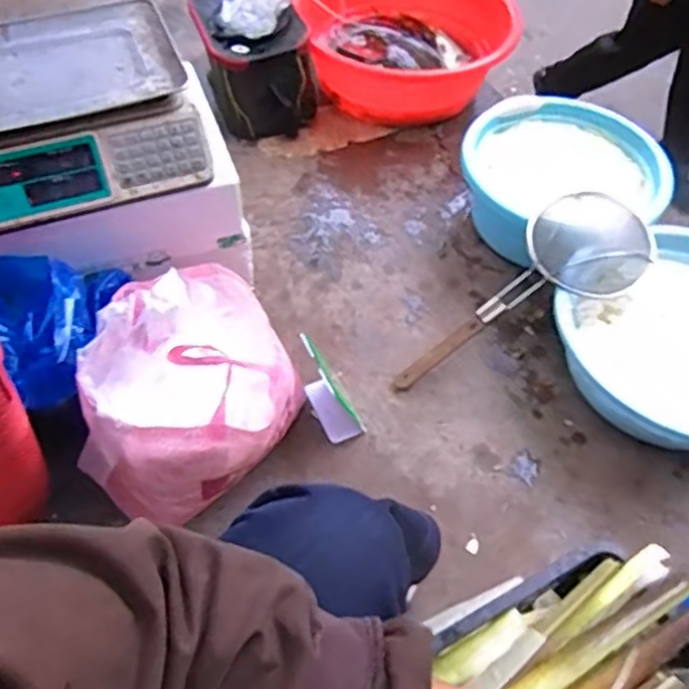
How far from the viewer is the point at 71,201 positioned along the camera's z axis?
0.88 metres

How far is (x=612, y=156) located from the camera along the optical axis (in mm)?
1154

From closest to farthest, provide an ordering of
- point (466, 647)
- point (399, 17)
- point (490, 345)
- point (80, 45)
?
1. point (466, 647)
2. point (80, 45)
3. point (490, 345)
4. point (399, 17)

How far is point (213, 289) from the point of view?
36.41 inches

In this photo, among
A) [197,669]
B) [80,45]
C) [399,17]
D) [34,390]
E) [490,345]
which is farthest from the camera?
[399,17]

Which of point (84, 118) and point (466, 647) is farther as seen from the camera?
point (84, 118)

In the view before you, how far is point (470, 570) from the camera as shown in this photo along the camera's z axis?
91.4 centimetres

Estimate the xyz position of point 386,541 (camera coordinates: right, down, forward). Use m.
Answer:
(0.028, 0.131, 0.454)

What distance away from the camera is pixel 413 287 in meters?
1.19

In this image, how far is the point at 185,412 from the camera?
83.4cm

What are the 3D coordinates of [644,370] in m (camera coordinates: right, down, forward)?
(0.441, 0.038, 1.013)

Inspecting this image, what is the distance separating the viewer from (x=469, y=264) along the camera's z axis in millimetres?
1237

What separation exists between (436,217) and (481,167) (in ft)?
0.44

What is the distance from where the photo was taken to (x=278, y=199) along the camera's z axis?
4.280 ft

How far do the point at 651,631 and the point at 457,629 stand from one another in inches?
8.03

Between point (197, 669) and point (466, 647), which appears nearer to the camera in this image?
point (197, 669)

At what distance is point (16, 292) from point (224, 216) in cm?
30.8

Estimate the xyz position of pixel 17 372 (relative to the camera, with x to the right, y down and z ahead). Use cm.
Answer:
(-38.9, 3.3, 79.7)

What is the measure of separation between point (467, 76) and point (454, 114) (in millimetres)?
91

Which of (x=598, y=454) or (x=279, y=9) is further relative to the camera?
(x=279, y=9)

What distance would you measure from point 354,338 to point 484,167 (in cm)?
39.3

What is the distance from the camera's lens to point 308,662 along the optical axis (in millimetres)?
339

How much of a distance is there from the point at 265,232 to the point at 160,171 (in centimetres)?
36.3
